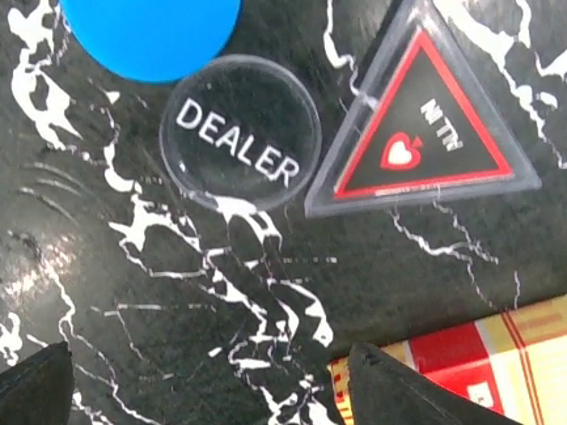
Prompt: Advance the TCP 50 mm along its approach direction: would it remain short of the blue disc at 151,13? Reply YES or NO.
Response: YES

